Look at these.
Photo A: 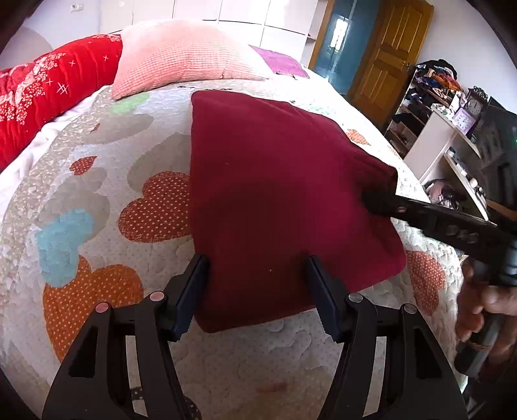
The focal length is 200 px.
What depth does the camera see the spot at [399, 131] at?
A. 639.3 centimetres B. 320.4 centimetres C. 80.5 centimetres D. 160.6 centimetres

D

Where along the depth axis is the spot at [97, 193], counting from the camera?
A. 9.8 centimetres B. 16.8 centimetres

B

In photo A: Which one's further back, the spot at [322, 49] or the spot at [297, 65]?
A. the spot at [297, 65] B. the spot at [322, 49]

B

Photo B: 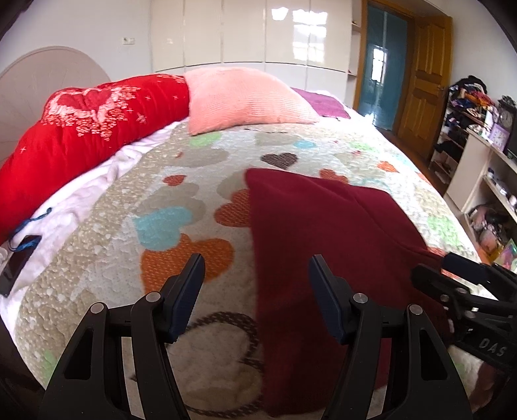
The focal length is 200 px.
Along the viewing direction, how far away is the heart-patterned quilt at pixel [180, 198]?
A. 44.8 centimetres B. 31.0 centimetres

B

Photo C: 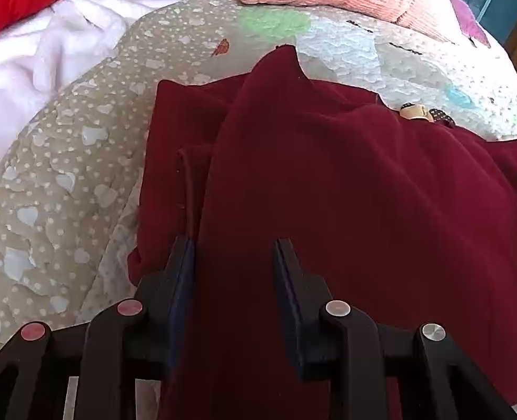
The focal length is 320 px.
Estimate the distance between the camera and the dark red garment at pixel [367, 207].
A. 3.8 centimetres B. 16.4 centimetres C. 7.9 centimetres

B

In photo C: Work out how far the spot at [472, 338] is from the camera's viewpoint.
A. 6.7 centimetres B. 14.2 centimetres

B

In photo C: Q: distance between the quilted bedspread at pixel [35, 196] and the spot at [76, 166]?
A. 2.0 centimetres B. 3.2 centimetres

B

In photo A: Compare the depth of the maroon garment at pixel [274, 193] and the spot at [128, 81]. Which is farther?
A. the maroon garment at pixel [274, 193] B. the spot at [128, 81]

B

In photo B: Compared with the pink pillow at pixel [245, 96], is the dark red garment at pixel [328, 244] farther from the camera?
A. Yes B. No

B

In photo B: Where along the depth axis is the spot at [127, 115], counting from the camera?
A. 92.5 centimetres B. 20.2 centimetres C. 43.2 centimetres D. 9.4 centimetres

C

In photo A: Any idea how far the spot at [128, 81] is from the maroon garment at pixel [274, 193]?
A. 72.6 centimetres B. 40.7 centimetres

B

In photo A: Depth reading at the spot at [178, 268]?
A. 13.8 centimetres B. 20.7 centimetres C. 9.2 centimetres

A

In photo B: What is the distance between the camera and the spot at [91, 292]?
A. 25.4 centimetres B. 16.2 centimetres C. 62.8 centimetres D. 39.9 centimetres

B

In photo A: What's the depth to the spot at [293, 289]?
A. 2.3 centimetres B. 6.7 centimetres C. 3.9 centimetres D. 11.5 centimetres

D

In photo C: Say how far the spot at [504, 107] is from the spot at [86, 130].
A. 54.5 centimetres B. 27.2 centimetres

A

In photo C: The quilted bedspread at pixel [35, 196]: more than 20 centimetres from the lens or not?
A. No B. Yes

A

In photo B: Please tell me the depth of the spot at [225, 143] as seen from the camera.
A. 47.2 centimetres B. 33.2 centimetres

A

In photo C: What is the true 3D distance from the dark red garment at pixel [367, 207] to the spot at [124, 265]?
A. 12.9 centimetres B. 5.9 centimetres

A

